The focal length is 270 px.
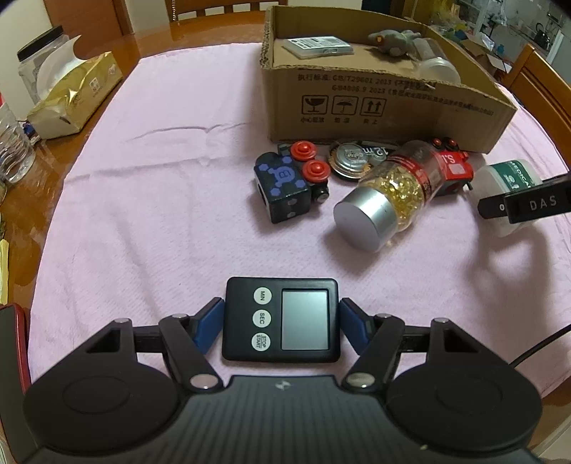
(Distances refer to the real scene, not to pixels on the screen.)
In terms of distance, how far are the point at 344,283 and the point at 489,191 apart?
6.11 inches

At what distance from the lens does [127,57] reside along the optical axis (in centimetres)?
34.6

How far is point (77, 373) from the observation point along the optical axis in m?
0.049

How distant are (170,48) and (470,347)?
0.529 meters

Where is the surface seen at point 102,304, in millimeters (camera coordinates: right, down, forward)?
(-130, 47, 157)

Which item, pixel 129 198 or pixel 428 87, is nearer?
pixel 428 87

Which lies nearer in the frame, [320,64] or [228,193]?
[228,193]

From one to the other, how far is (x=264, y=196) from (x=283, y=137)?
0.240 ft

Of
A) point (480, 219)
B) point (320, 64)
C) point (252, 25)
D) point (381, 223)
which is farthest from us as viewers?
point (252, 25)

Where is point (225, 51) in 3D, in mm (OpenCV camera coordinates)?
(-85, -279, 315)

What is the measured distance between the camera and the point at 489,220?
19.0cm

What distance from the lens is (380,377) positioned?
6.0 centimetres

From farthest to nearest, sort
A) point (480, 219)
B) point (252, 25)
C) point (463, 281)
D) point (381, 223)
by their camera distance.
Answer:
point (252, 25) → point (480, 219) → point (463, 281) → point (381, 223)

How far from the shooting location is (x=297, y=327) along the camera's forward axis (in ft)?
0.467

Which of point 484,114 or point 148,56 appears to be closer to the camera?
point 484,114

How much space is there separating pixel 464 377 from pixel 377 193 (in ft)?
0.386

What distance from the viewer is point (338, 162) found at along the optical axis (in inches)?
7.91

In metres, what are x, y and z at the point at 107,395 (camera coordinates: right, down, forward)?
(-0.042, 0.037, 0.045)

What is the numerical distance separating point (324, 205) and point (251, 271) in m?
0.073

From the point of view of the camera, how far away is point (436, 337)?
2.94 inches

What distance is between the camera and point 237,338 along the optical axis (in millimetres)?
140

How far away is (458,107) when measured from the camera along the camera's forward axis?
0.569 feet

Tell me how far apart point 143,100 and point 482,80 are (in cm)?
40.8
